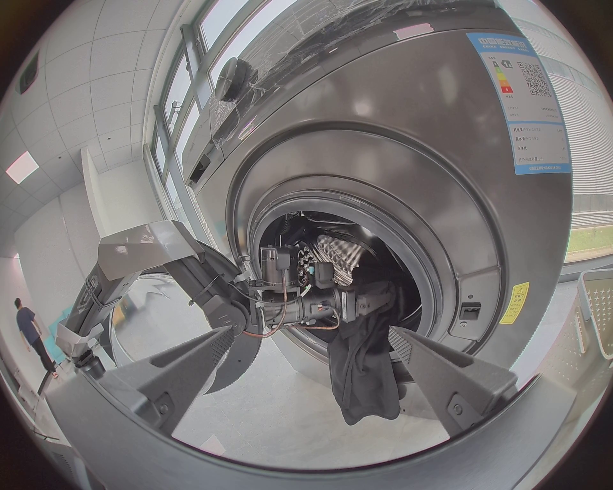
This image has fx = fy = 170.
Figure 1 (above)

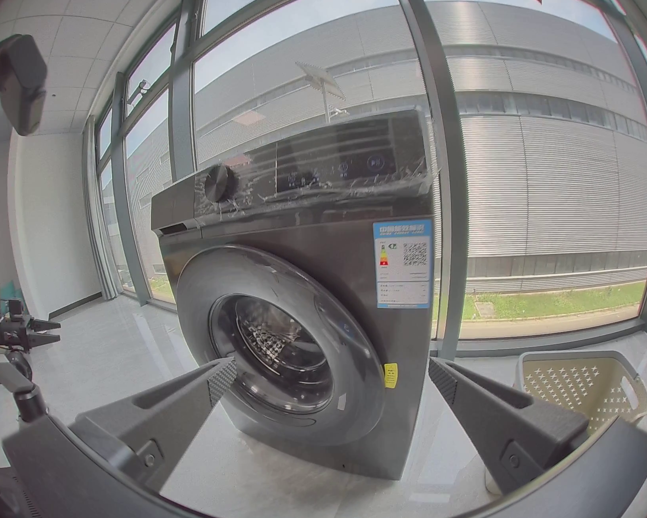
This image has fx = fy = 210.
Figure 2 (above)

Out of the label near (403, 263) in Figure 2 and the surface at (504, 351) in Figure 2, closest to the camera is the label near (403, 263) in Figure 2.
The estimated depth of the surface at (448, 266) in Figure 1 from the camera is 0.126 m.
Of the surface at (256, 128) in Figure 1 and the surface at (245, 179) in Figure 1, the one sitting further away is the surface at (245, 179) in Figure 1.
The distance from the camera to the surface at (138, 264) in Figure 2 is 1.847 m.
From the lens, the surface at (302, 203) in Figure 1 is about 0.187 m away.
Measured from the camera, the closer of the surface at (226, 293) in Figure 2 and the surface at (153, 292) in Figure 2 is the surface at (226, 293) in Figure 2.
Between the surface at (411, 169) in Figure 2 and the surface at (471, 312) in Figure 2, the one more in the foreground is the surface at (411, 169) in Figure 2.
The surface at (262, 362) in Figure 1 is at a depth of 0.662 m.
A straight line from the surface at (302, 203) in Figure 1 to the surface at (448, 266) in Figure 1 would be 0.165 m long.
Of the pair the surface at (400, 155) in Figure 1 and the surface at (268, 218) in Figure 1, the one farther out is the surface at (268, 218) in Figure 1.
